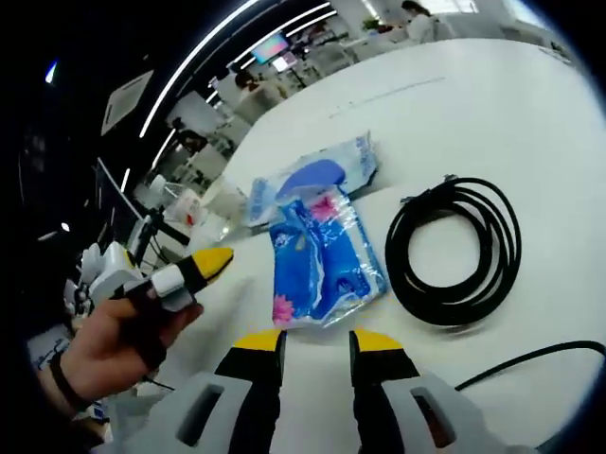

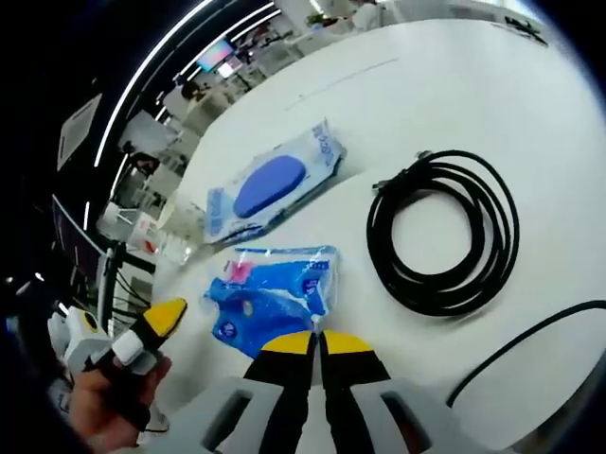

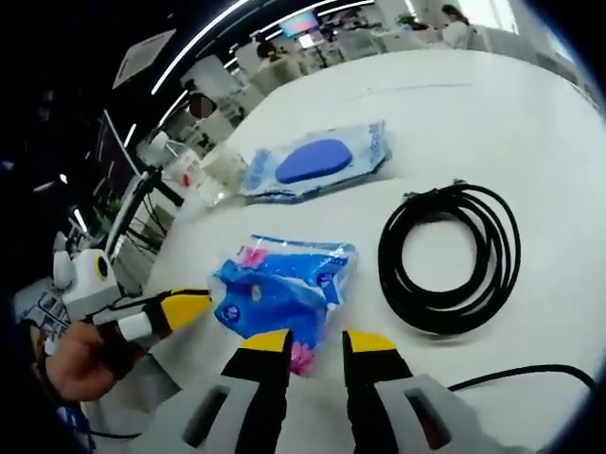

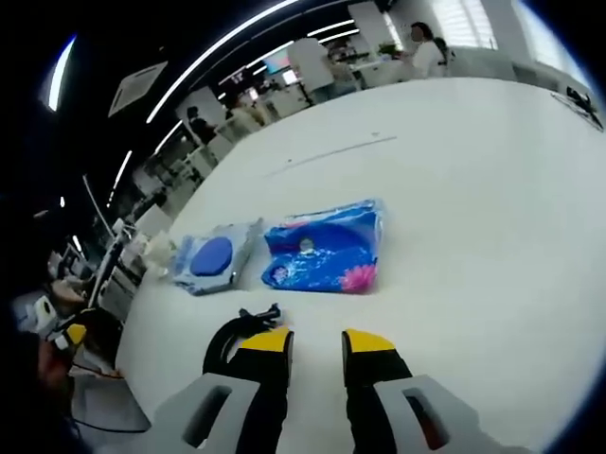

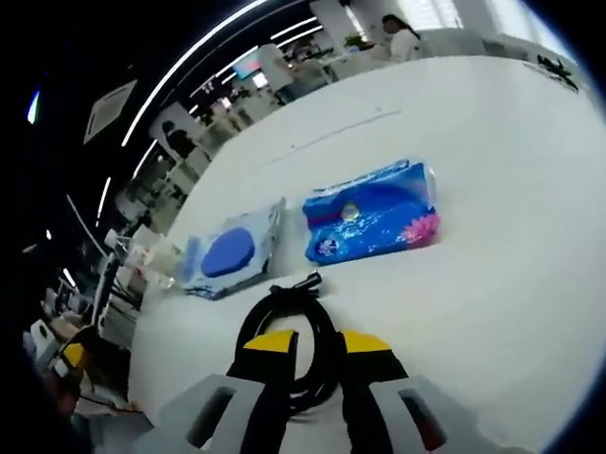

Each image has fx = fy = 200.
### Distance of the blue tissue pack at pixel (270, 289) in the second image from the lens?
About 5.0 in.

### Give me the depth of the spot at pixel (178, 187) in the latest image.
About 127.4 in.

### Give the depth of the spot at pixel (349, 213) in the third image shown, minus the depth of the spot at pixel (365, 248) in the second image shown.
1.7 in.

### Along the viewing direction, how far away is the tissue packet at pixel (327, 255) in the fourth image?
About 8.2 in.

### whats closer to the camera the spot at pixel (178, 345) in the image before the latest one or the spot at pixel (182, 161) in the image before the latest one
The spot at pixel (178, 345) in the image before the latest one.

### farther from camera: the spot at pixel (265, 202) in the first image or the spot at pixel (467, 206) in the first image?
The spot at pixel (265, 202) in the first image.

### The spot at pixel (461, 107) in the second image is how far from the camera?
About 6.0 in.

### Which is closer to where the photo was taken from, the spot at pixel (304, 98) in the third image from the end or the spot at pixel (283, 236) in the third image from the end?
The spot at pixel (283, 236) in the third image from the end.

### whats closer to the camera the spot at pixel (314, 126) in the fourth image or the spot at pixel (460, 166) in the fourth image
The spot at pixel (460, 166) in the fourth image.

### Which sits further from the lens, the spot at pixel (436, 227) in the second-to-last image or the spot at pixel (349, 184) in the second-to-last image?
The spot at pixel (349, 184) in the second-to-last image.

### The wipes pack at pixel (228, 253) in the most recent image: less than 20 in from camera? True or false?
True.

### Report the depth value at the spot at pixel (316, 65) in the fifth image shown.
About 82.8 in.

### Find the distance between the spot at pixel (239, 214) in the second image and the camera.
About 9.6 in.

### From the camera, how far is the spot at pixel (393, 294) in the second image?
About 4.6 in.

